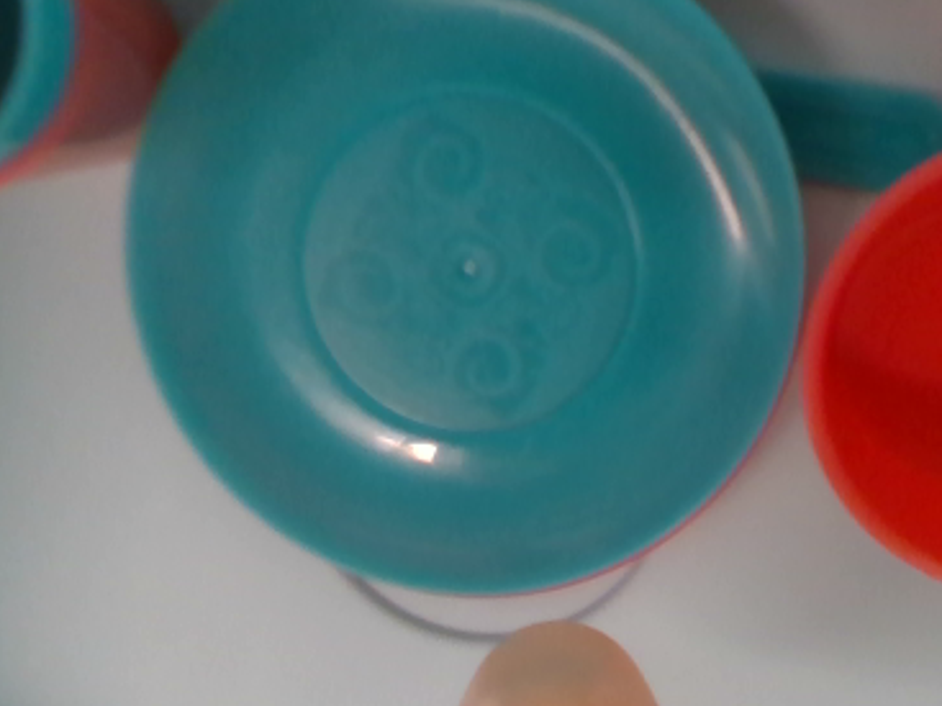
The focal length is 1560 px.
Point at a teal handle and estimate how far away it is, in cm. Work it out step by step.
Location: (858, 134)
Edge pixels: (849, 188), (862, 84)
Size in the image = √((862 - 849)² + (188 - 84)²) = 105 px
True size ≈ 2.0 cm
Depth = focal length · true size / size in the image = 1560 · 2.0 / 105 = 29.7 cm
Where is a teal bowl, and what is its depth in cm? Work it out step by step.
Location: (471, 227)
Edge pixels: (129, 250), (802, 250)
Size in the image = 802 - 129 = 673 px
True size ≈ 13.0 cm
Depth = focal length · true size / size in the image = 1560 · 13.0 / 673 = 30.1 cm
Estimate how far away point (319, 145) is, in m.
0.307
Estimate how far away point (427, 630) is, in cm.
34.8
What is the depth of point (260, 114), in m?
0.302
